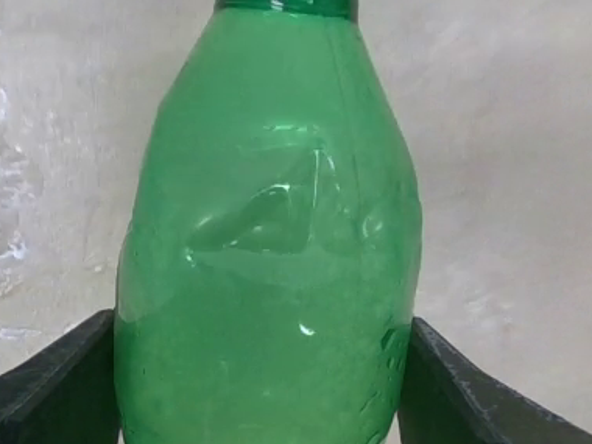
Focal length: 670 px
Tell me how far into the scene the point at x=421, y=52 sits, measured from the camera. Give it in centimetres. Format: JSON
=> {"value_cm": 19.8}
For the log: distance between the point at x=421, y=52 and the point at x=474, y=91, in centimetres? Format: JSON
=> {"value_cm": 2.1}
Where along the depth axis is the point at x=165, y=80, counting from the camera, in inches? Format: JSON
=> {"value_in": 7.5}
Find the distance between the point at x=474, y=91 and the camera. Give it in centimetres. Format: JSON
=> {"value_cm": 20.3}
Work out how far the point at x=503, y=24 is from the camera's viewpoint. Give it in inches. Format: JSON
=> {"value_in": 7.8}
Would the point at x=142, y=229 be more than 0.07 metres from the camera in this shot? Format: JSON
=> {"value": true}
